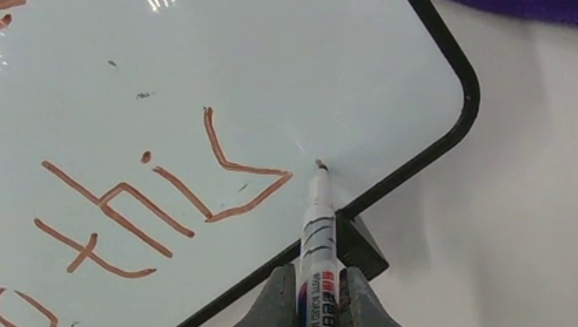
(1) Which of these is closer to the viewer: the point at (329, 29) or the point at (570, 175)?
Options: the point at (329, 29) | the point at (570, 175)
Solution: the point at (329, 29)
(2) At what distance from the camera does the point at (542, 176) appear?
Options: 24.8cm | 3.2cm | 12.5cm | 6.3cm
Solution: 24.8cm
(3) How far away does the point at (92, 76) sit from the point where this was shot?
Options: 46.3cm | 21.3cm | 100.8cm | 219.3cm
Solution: 21.3cm
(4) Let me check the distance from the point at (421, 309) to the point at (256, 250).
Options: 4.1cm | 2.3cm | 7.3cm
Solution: 7.3cm
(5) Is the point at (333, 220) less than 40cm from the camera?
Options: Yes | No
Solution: Yes
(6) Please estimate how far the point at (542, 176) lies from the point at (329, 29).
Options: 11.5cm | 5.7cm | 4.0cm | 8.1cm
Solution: 11.5cm
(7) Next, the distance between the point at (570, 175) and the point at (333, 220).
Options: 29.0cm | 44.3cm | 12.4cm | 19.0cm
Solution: 12.4cm
